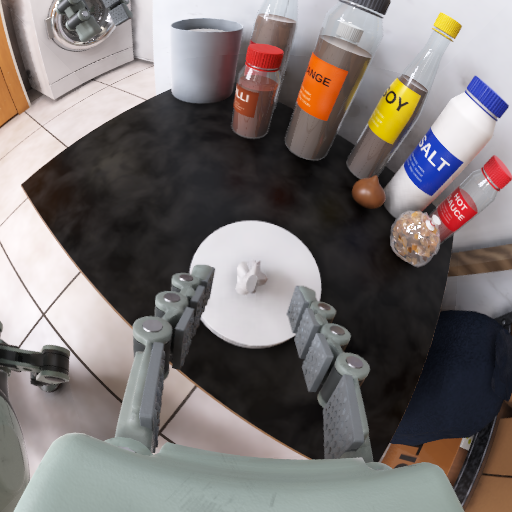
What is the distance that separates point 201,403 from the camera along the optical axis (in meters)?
0.518

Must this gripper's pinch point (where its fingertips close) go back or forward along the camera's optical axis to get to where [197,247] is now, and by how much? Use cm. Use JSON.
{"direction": "forward", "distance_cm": 12.4}

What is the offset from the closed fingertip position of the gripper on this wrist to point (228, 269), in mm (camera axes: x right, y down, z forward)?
(-24, -16, 97)

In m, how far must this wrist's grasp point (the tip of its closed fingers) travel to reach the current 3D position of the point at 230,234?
0.128

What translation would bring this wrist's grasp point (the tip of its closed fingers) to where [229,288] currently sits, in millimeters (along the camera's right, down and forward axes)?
(-22, 1, 88)

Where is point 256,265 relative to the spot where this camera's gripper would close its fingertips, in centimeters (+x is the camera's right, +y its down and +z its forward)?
(0.3, -2.1, 4.7)

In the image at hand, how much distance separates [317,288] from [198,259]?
12.1 centimetres

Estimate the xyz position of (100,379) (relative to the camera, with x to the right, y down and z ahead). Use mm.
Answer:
(-376, 299, 492)

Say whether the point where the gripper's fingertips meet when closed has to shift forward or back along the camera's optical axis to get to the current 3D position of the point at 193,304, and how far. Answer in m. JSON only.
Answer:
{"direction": "back", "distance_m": 0.033}

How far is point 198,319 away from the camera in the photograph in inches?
4.88

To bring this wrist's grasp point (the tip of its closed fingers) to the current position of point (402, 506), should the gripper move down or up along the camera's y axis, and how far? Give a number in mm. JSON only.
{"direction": "down", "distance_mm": 17}

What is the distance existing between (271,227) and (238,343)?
4.95 inches

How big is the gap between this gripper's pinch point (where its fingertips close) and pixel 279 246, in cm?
12.7

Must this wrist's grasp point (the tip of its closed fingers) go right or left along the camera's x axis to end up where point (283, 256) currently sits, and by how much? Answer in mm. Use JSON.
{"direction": "right", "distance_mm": 30}

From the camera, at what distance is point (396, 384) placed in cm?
23.5

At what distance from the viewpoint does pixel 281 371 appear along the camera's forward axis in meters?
0.227

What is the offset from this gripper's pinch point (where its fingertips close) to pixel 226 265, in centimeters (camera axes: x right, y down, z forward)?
(-2.6, -1.9, 9.8)

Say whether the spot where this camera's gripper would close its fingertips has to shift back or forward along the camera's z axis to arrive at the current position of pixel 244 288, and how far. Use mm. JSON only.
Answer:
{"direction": "forward", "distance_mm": 32}

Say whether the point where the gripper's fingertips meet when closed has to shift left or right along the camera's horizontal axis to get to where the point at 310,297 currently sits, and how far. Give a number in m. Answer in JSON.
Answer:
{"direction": "right", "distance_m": 0.034}
